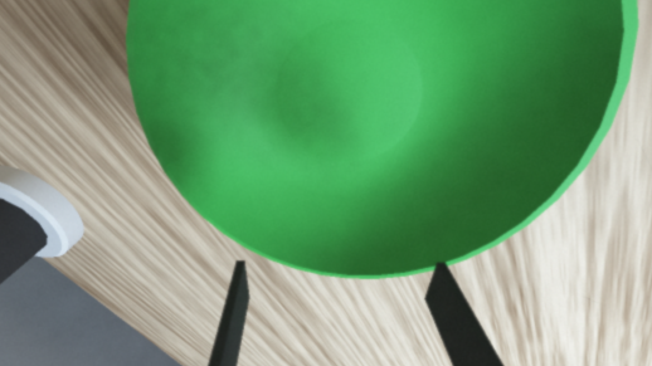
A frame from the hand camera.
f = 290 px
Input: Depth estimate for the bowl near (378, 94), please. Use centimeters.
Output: 14.4 cm
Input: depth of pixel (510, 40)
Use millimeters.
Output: 113 mm
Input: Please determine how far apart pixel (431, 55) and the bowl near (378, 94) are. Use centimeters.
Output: 2.8 cm
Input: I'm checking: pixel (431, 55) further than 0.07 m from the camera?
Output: yes
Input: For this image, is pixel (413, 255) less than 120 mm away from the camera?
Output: no
